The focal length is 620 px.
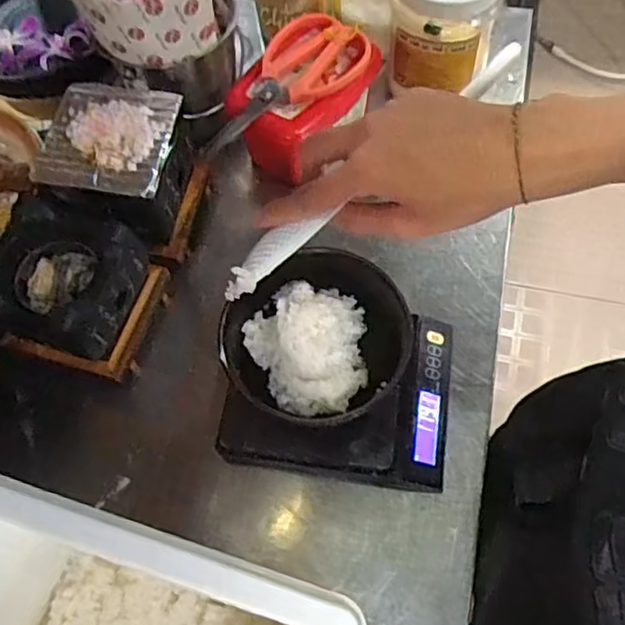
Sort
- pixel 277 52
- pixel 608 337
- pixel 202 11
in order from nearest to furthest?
pixel 202 11, pixel 277 52, pixel 608 337

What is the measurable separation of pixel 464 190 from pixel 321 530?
33.9cm

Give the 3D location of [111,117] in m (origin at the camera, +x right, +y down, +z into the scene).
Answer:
(-0.189, -0.184, 0.584)

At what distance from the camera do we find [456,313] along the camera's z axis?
62.6 centimetres

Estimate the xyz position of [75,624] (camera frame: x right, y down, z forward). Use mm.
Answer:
(-175, 231, 461)

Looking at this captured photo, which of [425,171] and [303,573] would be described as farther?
[303,573]

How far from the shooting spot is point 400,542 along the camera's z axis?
53.9 cm

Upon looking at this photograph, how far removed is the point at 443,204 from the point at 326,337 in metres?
0.17

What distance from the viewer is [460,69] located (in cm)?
66.0

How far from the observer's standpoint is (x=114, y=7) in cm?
54.5

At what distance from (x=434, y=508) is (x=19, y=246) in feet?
1.47

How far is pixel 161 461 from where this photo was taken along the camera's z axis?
23.01 inches

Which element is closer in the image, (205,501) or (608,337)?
(205,501)

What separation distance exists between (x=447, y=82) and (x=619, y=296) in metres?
0.99

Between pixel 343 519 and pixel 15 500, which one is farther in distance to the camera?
pixel 343 519

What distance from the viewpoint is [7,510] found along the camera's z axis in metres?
0.37

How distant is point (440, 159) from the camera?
0.33 meters

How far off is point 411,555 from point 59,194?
451mm

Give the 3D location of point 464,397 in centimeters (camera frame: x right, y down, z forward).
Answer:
(14.3, 8.0, 58.8)

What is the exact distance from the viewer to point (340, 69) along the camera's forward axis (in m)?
0.65

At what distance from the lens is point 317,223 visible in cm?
38.5

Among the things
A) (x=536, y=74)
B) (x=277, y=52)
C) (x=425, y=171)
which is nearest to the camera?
(x=425, y=171)

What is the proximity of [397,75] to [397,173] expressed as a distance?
0.40 metres
